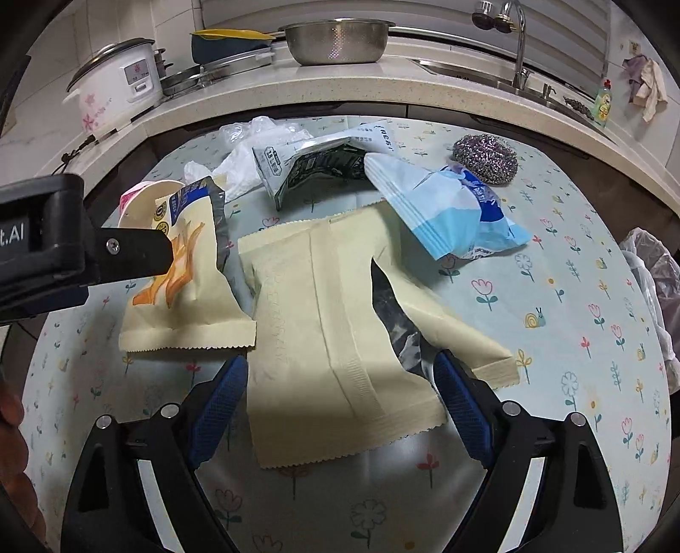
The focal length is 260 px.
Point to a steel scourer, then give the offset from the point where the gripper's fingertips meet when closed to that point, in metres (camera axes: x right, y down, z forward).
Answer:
[485, 159], offset (0.140, -0.160, 0.081)

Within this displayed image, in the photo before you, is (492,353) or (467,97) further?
(467,97)

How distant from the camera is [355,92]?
320 millimetres

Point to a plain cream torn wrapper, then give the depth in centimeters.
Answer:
(322,323), 11.2 centimeters

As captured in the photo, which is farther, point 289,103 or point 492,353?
point 289,103

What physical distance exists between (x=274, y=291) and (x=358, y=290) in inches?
1.58

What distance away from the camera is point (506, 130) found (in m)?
0.323

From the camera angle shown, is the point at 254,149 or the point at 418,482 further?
the point at 254,149

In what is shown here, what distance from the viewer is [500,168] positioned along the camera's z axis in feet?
0.678

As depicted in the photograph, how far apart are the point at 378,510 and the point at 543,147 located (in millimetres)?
563

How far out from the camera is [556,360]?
11.8 centimetres

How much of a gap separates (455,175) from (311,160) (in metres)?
0.108

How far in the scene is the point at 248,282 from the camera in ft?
0.521

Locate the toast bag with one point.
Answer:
(186, 289)

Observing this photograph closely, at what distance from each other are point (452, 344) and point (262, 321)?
86 millimetres

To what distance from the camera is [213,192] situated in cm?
13.7

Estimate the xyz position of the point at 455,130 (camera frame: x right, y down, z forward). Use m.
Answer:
(0.173, -0.235, 0.322)

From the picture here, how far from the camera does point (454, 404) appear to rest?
0.086 meters

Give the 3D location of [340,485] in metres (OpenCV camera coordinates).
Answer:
(0.000, 0.091, 0.095)

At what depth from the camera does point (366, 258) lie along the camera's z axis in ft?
0.416
